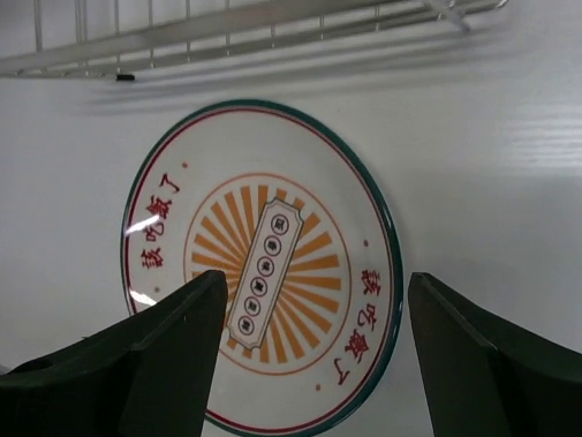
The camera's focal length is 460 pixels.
> Depth reading at the point at x=362, y=363? In cm, please. Round it. Answer in JSON.
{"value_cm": 25}
> Please determine how far apart the point at x=557, y=417 and the point at x=116, y=249 are. In cm, please. Round it. Answer in JSON.
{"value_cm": 34}
> Looking at this photo, is the point at x=116, y=249 farther from the camera than the point at x=461, y=261? Answer in JSON.
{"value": true}
> Give me the depth of the point at x=455, y=324. In cm, please. Round it. Answer in JSON.
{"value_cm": 10}
> What margin of depth does the point at x=228, y=272 have over the point at x=557, y=417? In cm, please. Round it. Answer in JSON.
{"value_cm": 24}
